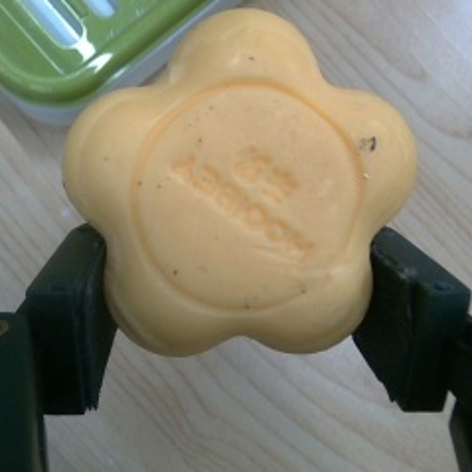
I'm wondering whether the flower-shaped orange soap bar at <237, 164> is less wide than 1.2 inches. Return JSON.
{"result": false}
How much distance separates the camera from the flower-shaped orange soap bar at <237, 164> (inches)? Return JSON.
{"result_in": 2.6}
